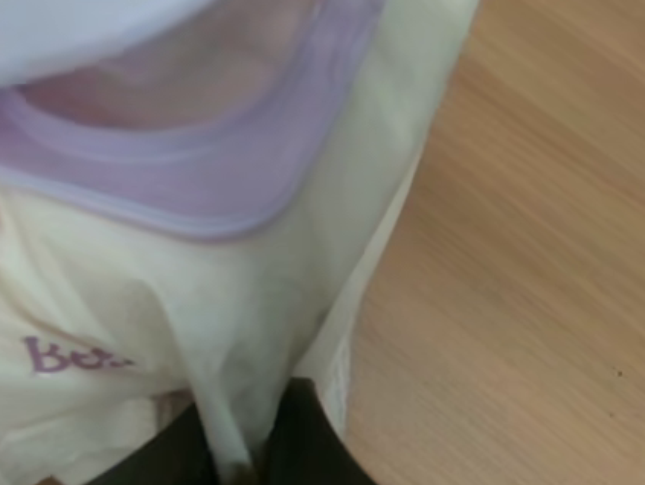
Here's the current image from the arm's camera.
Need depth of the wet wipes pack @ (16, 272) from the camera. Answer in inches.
5 in
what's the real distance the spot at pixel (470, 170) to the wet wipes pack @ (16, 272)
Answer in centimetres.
17 cm
